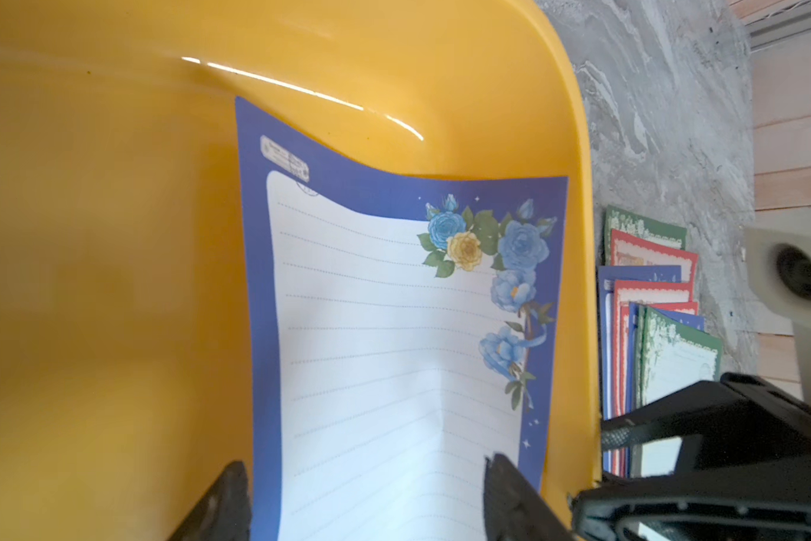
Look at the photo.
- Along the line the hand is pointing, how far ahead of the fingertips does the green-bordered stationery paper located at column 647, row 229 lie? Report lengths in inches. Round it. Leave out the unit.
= 10
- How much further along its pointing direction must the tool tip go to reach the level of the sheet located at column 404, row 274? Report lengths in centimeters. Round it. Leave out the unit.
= 9
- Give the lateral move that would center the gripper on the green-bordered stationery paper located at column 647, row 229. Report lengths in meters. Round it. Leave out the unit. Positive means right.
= 0.24
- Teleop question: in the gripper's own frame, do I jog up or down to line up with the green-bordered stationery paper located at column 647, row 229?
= down
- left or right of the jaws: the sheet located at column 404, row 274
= right
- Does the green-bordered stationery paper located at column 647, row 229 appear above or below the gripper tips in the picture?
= above
